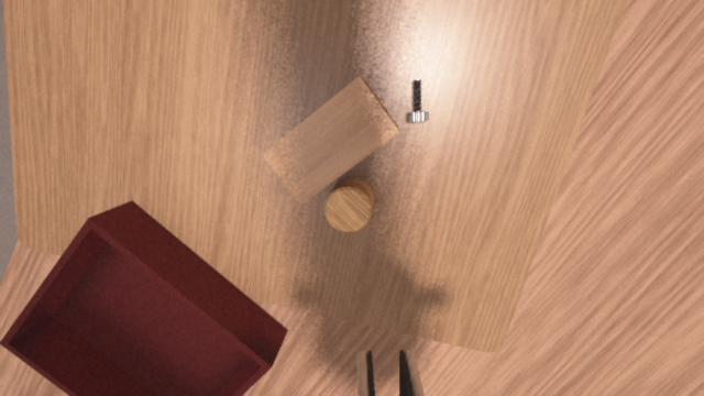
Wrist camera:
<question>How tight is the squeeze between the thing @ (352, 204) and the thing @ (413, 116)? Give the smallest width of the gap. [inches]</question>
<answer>2</answer>
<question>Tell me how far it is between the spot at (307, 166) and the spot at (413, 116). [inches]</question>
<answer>3</answer>
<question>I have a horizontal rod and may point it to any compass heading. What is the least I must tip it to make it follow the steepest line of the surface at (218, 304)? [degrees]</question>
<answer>90</answer>
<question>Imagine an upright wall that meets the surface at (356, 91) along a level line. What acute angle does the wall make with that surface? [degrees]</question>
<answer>90</answer>
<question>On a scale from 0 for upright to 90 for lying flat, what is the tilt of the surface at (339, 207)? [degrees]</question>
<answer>90</answer>
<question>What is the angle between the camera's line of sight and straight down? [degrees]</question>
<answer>16</answer>
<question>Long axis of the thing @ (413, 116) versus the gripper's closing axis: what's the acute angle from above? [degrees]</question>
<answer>88</answer>
